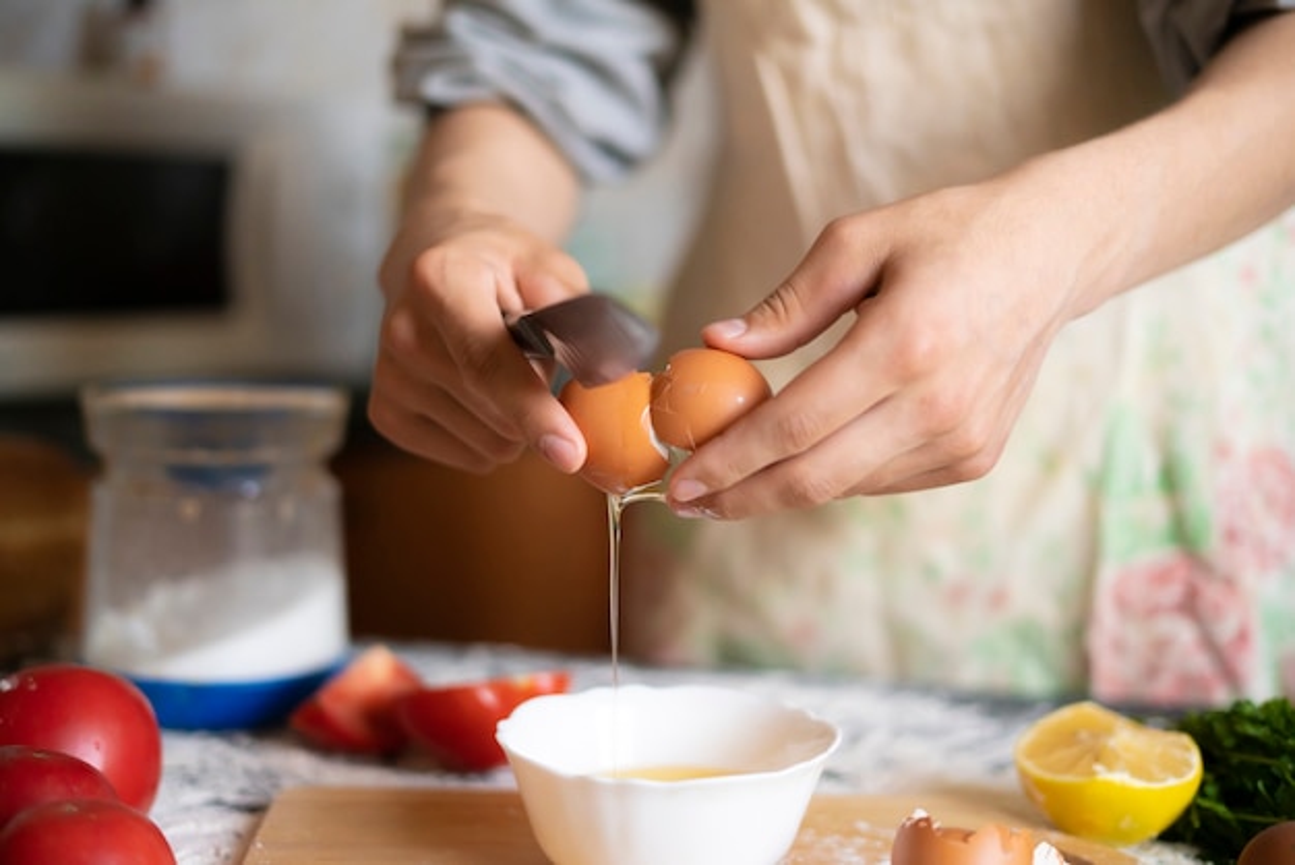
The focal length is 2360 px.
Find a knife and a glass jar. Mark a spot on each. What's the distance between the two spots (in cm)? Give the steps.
Knife: at (586, 338), depth: about 78.5 cm
Glass jar: at (216, 545), depth: about 104.6 cm
Gap in the image plane: about 18.9 cm
Depth gap = 104.6 - 78.5 = 26.1 cm
Distance = sqrt(gap in the image plane^2 + depth gap^2) = sqrt(18.9^2 + 26.1^2) = 32.2 cm
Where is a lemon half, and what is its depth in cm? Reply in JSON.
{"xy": [1107, 772], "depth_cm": 87.2}
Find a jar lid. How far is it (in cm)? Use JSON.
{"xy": [214, 421], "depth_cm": 104.6}
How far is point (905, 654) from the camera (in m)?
1.12
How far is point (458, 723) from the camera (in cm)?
94.6
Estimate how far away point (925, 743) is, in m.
1.00
